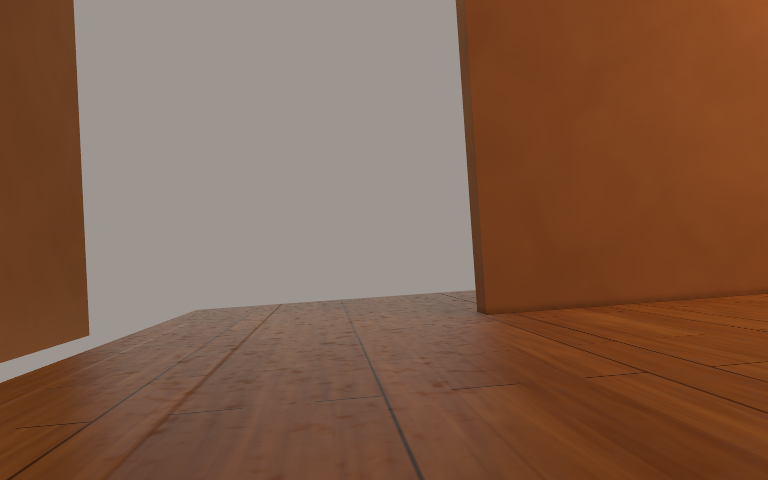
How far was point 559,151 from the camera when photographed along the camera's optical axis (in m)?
2.410

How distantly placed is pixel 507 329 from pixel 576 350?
1.522ft

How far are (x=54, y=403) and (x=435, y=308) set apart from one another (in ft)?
6.022

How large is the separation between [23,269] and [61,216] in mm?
380

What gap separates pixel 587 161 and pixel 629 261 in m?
0.452

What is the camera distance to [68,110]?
8.129ft

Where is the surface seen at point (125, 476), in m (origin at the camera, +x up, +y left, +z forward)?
(-0.300, 0.328, 0.739)

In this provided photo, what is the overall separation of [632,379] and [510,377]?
226 millimetres

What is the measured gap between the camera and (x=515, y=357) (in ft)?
4.540

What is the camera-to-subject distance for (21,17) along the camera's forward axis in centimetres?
212.2

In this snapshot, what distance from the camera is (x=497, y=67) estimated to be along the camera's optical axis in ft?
7.863

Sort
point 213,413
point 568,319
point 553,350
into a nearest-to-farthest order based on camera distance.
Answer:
point 213,413 → point 553,350 → point 568,319

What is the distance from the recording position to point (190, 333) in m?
2.373

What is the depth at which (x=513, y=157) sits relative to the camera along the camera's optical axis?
94.06 inches

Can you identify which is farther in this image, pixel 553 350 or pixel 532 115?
pixel 532 115

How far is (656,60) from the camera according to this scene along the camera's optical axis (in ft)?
8.101

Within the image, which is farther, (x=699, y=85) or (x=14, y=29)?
(x=699, y=85)

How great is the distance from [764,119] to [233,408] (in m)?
2.541

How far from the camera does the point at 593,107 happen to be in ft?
7.980

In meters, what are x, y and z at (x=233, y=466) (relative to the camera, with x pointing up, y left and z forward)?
(-0.292, 0.194, 0.750)

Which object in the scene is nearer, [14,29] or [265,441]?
[265,441]

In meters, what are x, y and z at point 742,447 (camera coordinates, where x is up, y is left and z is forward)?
(-0.250, -0.433, 0.702)

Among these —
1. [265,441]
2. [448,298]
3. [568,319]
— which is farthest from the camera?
[448,298]
